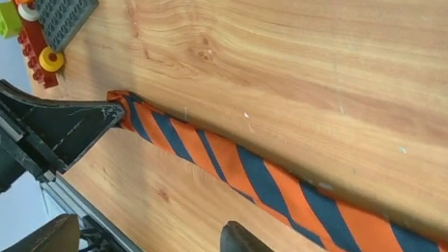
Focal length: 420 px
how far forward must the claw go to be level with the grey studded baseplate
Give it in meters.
About 0.314 m

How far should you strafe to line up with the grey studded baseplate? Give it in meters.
0.092 m to the left

